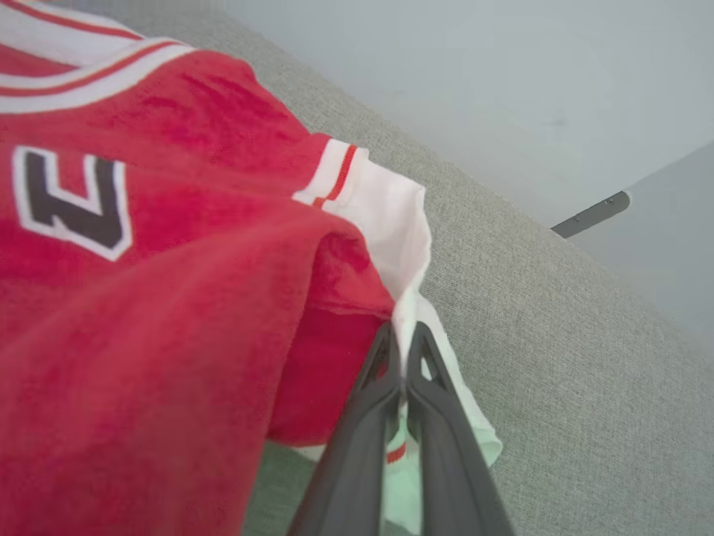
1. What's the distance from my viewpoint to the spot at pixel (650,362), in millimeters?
215 mm
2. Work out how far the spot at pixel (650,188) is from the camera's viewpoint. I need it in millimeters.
352 mm
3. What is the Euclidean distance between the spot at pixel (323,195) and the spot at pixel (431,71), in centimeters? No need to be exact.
23 cm
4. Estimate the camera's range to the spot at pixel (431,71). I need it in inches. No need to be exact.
13 in
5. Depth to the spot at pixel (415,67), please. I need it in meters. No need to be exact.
0.32 m
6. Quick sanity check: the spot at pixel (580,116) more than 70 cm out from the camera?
nope
